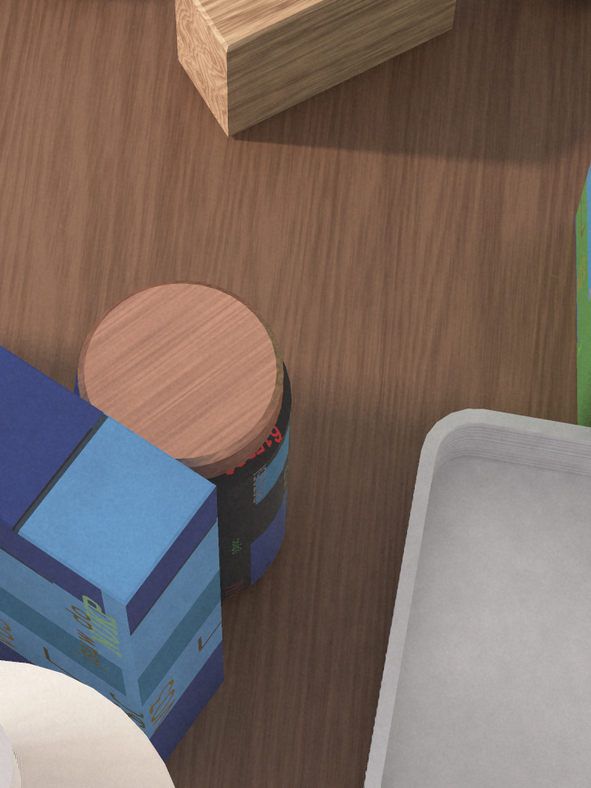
Estimate depth: pixel x=288, y=69. Reply in plain English.

Pixel x=288, y=69 is at a depth of 78.4 centimetres.

does the jar at x=202, y=405 exceed 90 centimetres in distance from the camera

Nope.

Nearer to camera: pixel x=340, y=432, or pixel x=155, y=757? Reply in plain English.

From the camera's viewpoint, the closer of pixel x=340, y=432 and pixel x=155, y=757 is pixel x=155, y=757.

How far apart, point to point, are pixel x=122, y=531 and the jar at x=202, y=405? Reply in plain English.

The segment joining pixel x=122, y=531 and the jar at x=202, y=405 has a length of 7.9 centimetres.

